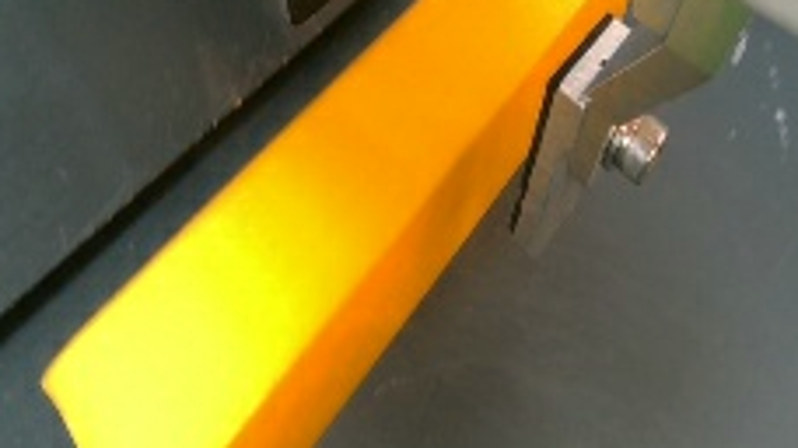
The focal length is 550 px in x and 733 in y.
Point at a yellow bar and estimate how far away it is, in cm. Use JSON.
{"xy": [190, 400], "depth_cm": 10.4}
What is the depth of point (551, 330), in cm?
15.1
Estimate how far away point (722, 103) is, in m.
0.19
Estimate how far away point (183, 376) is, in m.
0.11
